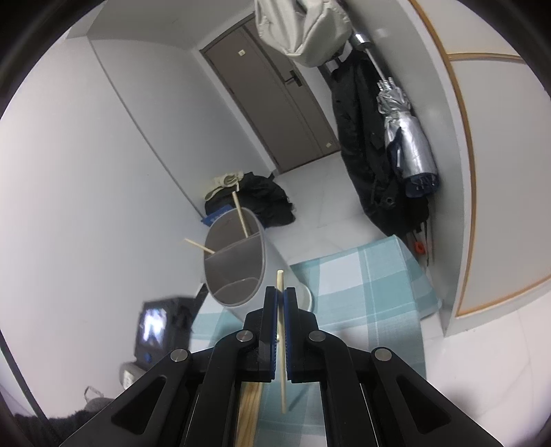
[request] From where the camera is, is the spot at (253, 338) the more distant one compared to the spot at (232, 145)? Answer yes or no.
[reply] No
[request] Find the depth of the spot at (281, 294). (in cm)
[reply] 11.6 cm
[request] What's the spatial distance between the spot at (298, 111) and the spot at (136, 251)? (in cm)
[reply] 212.2 cm
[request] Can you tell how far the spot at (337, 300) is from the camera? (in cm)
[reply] 30.2 cm
